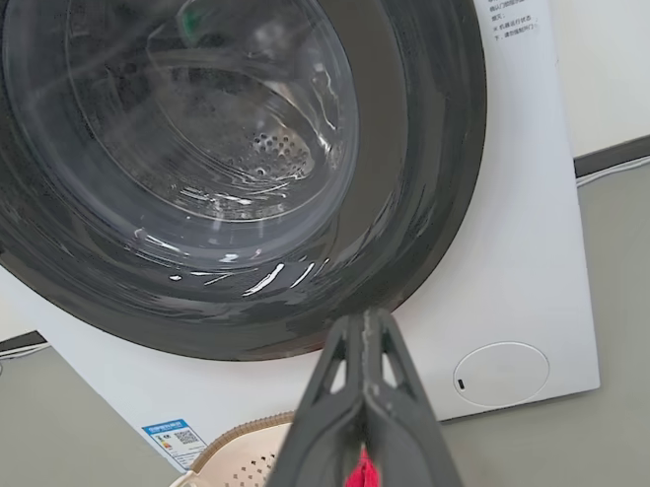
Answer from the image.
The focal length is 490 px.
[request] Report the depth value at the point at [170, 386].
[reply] Approx. 23.1 inches.
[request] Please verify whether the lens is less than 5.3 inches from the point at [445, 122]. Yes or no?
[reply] No.
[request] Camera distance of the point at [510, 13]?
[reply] Approx. 12.6 inches.
